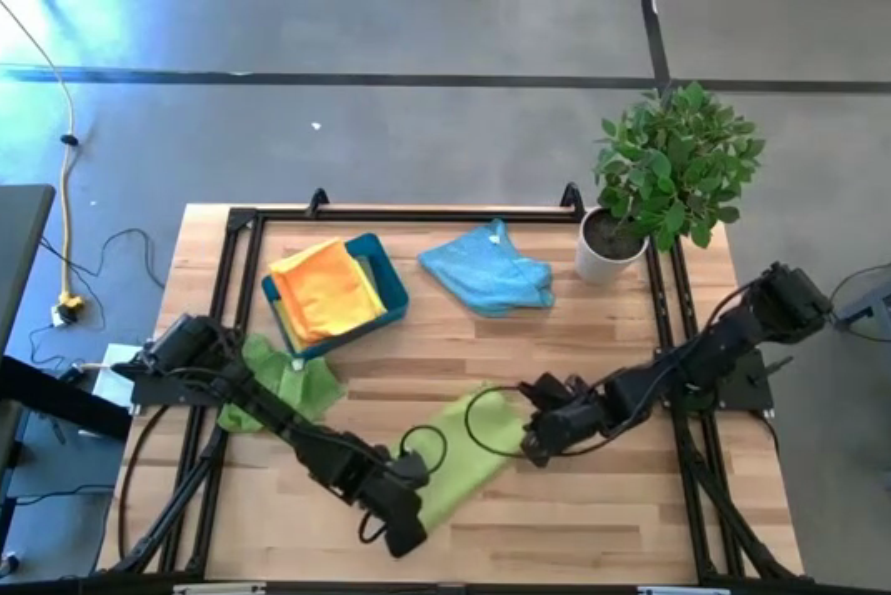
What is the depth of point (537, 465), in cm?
87.0
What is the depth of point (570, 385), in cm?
93.6
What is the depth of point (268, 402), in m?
0.678
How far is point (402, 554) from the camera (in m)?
0.809
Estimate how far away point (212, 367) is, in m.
0.901
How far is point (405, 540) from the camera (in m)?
0.799
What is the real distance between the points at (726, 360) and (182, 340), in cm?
79.9
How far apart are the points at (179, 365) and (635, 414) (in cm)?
61.5
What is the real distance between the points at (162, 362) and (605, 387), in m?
0.607
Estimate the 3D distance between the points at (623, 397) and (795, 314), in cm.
24.1
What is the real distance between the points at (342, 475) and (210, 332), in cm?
26.1
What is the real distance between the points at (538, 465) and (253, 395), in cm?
46.7
